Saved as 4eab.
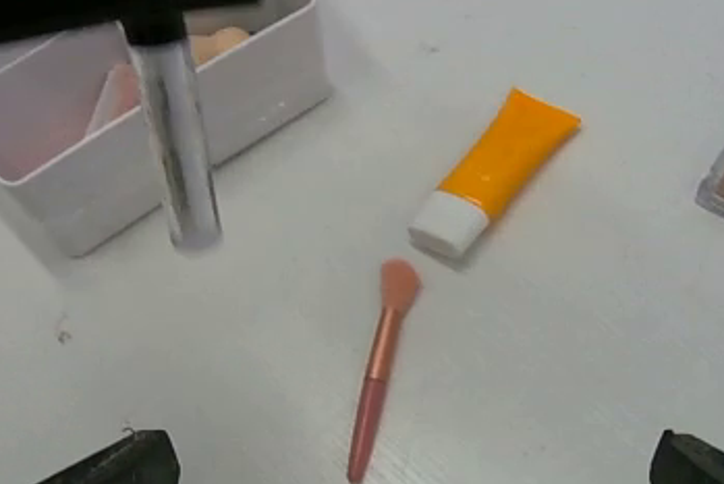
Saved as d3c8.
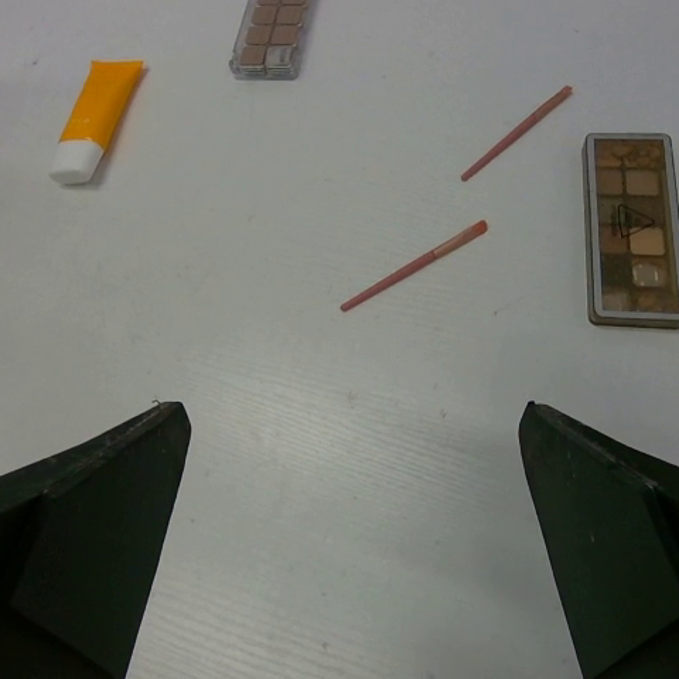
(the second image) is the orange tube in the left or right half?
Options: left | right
left
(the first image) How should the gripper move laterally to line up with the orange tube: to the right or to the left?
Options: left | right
right
